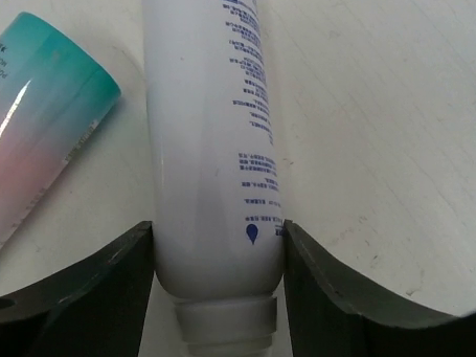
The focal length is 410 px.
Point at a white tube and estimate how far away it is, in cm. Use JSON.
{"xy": [204, 87], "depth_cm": 13.1}
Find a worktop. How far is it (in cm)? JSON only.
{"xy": [424, 87], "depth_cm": 16.9}
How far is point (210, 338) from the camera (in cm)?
11.9
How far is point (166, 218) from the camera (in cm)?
12.8
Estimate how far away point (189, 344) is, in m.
0.123
